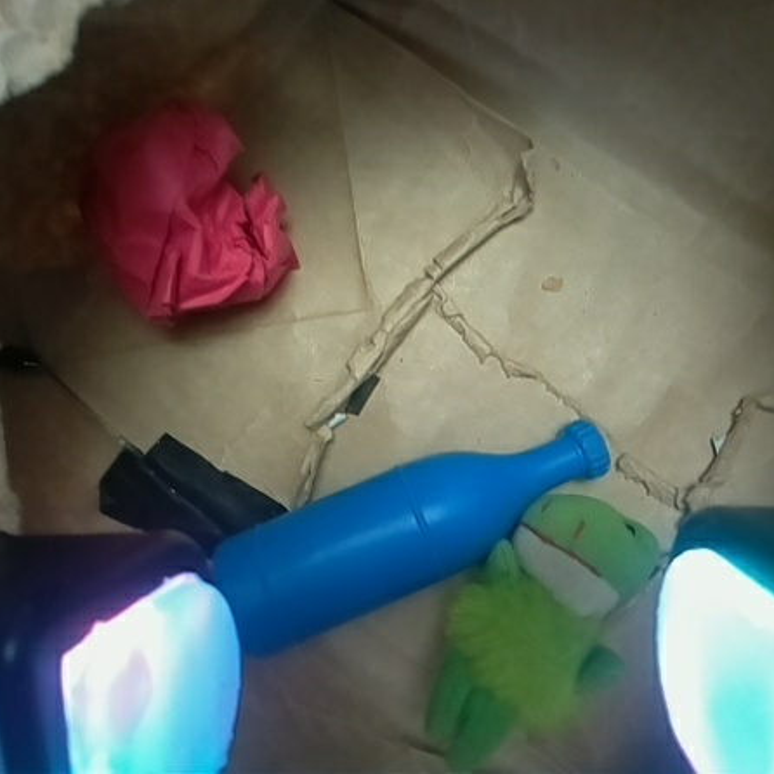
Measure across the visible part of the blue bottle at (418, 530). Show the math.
True span: about 3.2 cm
Endpoints: (392, 469), (439, 580)
Span in pixels = sqrt((439 - 392)^2 + (580 - 469)^2) = 121 px
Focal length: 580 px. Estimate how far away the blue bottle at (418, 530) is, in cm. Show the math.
Depth = focal length * true span / span in pixels = 580 * 3.2 / 121 = 15.3 cm
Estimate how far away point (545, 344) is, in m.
0.177
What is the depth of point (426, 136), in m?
0.181
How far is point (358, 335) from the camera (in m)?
0.177
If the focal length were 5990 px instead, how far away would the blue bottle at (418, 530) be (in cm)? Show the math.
Depth = focal length * true span / span in pixels = 5990 * 3.2 / 121 = 158.4 cm
